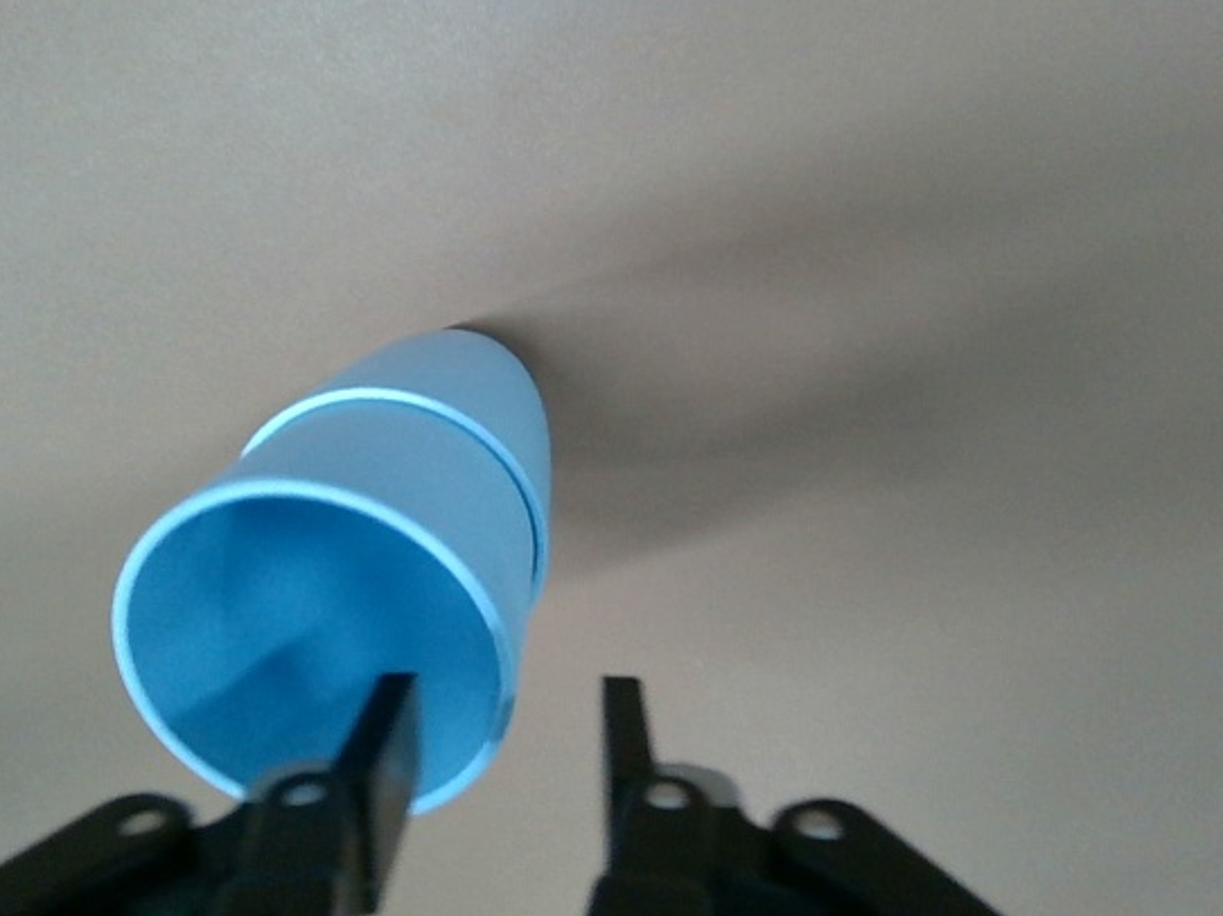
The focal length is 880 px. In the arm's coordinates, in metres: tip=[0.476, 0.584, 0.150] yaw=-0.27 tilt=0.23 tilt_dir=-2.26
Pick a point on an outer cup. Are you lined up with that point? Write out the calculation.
Outer cup: at (368, 542)
Where the gripper would land: (514, 729)
Offset right in the picture: about -0.048 m
Offset up in the picture: about 0.004 m
Picture right, in the arm's axes = (cos(yaw), sin(yaw)) = (cos(-0.27), sin(-0.27)) = (0.964, -0.267)
Picture up, in the arm's axes = (-sin(yaw), cos(yaw)) = (0.267, 0.964)
Move = offset right * picture right + offset up * picture up = -0.048 * (0.964, -0.267) + 0.004 * (0.267, 0.964) = (-0.045, 0.017) m
Target = tip + move = (0.476, 0.584) + (-0.045, 0.017) = (0.431, 0.601) m
Distance to move = sqrt((-0.045)^2 + 0.017^2) = 0.048 m
Lined up (within 0.02 m)? 0.048 >= 0.02, so no
